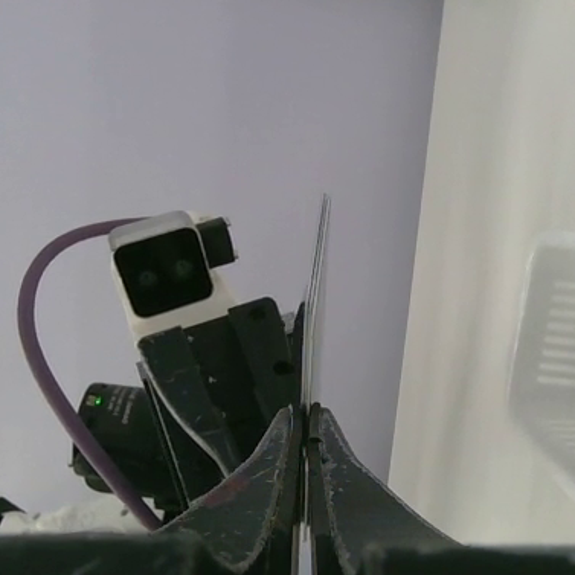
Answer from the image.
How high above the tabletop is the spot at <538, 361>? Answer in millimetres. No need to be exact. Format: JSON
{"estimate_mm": 27}

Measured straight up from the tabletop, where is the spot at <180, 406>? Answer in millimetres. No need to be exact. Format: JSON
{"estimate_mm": 204}

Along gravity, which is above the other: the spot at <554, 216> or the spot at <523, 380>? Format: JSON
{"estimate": "spot at <523, 380>"}

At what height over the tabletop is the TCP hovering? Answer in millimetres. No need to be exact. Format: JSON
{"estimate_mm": 157}

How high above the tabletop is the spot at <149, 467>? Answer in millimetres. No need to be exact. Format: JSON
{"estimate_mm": 231}

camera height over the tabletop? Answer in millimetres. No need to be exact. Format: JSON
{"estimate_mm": 165}

